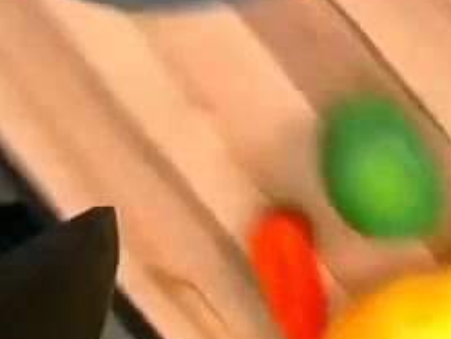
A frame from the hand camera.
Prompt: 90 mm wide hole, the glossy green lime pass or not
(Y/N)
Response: Y

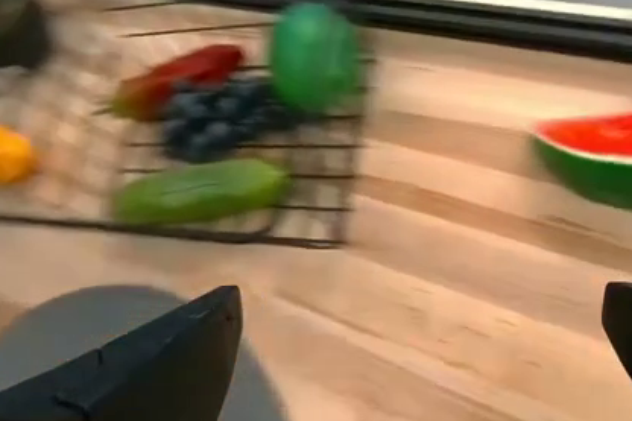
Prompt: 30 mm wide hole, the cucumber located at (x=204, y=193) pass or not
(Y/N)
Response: N

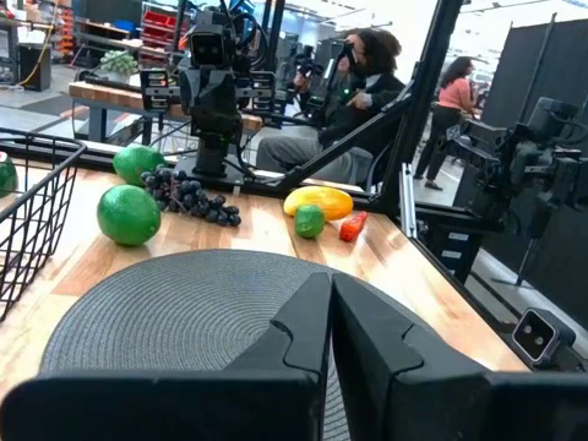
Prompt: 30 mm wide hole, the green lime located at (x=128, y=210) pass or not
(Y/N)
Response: N

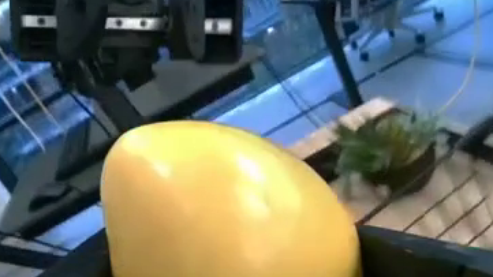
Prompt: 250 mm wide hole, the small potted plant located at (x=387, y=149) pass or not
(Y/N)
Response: Y

